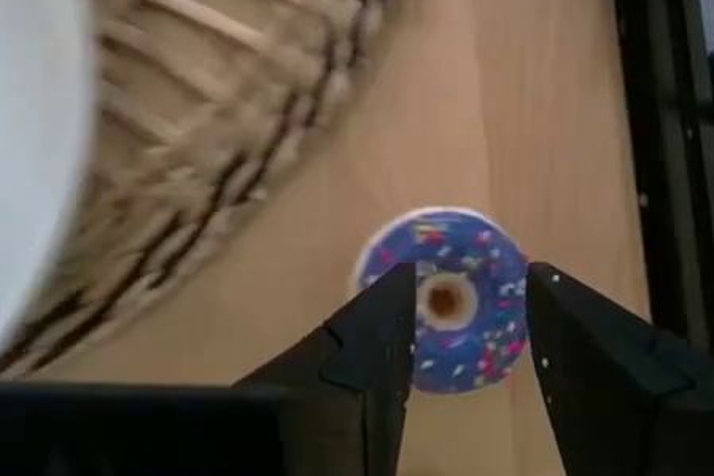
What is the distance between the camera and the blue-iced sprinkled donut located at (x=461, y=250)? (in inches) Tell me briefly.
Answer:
Its depth is about 4.8 inches.
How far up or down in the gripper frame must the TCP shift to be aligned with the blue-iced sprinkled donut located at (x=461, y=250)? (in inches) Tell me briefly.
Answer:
That's 0.1 inches up, gripper frame.
